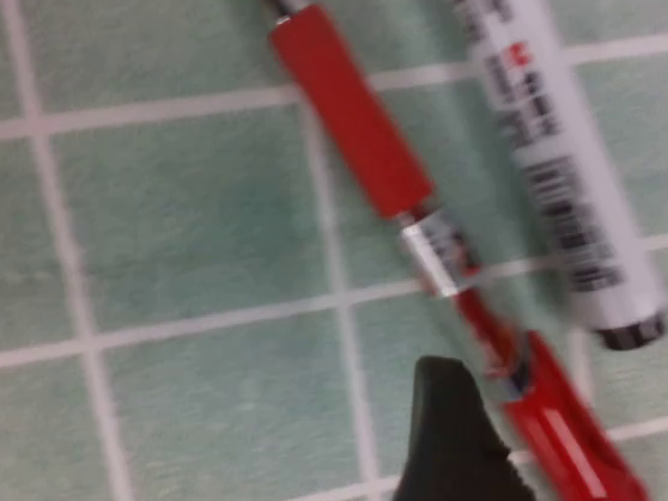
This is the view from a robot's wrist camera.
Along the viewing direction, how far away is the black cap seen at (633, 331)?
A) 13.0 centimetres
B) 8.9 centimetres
A
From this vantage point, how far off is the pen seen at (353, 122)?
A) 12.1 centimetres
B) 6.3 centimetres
A
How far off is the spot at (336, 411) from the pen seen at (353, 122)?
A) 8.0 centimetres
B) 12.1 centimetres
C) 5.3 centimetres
C
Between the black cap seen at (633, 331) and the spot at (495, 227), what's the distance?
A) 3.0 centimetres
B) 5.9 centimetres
A
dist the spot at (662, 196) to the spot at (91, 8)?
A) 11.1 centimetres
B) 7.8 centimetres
A
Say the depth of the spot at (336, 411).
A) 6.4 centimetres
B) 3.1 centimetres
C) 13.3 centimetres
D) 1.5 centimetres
C
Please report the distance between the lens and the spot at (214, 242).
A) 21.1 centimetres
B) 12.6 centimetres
B
